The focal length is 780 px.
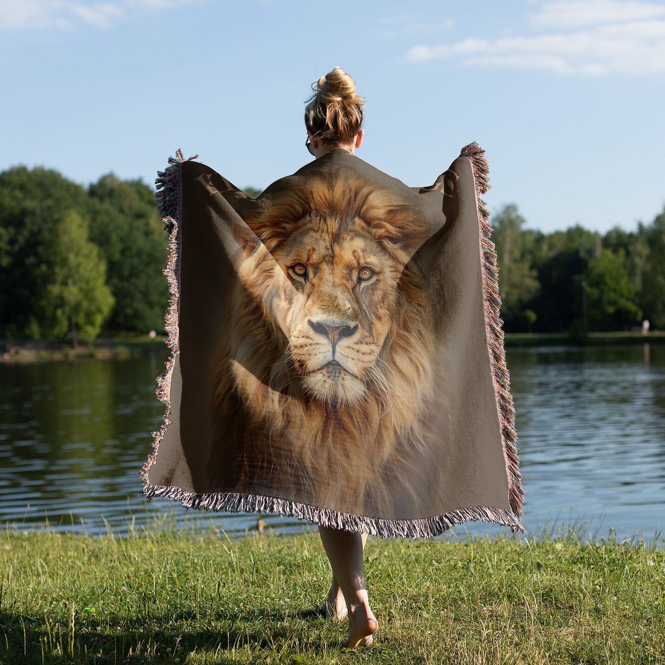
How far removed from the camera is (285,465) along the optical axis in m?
3.09

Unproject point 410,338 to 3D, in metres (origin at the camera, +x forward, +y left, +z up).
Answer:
(3.32, -0.33, -0.03)

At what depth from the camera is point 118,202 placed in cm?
7519

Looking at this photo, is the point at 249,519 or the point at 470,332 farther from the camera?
the point at 249,519

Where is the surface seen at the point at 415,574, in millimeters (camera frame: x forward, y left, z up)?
(4035, -432, -1252)

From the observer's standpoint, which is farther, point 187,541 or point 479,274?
point 187,541

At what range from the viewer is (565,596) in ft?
11.6

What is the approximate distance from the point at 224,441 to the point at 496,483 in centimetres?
116

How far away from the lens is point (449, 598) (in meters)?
3.56

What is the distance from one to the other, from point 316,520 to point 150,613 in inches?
41.0

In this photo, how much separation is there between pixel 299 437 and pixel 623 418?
58.3 feet

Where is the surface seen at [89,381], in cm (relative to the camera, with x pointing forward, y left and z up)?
(3309, 1031, -209)

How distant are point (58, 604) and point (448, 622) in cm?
187

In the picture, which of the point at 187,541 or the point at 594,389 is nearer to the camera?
the point at 187,541

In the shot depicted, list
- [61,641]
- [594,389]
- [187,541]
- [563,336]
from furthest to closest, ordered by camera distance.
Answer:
[563,336] → [594,389] → [187,541] → [61,641]

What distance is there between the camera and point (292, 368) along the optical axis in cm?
322

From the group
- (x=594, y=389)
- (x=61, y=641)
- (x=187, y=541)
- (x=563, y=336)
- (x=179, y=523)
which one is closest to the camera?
(x=61, y=641)

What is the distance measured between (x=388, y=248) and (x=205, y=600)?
1.85m

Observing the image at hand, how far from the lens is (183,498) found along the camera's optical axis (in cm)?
325

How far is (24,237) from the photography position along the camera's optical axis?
60969 millimetres

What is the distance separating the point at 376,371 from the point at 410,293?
0.38 m

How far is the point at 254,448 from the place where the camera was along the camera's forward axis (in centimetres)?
313

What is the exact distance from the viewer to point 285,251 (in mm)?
3273
